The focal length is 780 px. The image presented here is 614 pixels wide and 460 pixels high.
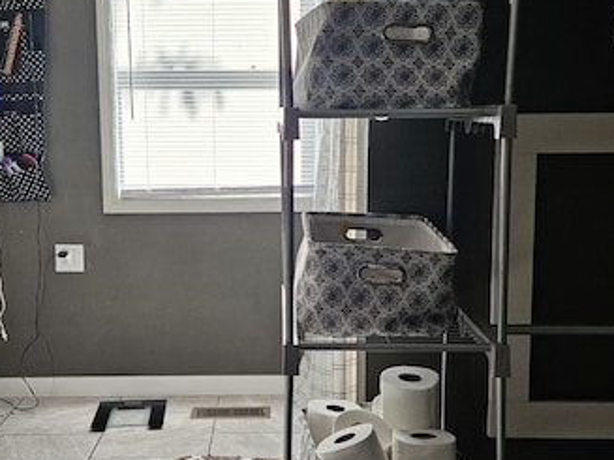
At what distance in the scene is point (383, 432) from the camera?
1666 mm

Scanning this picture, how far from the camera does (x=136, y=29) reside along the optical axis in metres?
3.62

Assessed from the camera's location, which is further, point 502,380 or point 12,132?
point 12,132

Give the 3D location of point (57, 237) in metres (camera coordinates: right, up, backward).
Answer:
(-1.21, -0.04, -3.70)

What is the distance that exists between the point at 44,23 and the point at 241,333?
1.75 m

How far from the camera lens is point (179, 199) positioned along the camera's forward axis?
3718 mm

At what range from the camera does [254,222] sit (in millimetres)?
3784

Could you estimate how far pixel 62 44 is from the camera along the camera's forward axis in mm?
3578

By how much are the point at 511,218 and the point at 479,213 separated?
0.10m

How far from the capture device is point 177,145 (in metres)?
3.72

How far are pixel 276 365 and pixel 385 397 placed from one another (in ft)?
7.32

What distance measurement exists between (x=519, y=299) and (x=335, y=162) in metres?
0.80

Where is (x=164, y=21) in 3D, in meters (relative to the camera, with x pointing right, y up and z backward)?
(-0.67, 0.99, -3.63)

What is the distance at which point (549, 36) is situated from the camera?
177cm

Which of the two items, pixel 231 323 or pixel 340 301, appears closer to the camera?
pixel 340 301

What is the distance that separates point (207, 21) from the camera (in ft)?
12.0

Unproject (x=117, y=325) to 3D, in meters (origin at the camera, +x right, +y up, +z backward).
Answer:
(-0.94, -0.47, -3.80)

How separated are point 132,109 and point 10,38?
64 centimetres

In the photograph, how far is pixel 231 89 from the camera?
12.2ft

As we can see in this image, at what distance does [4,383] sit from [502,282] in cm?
307
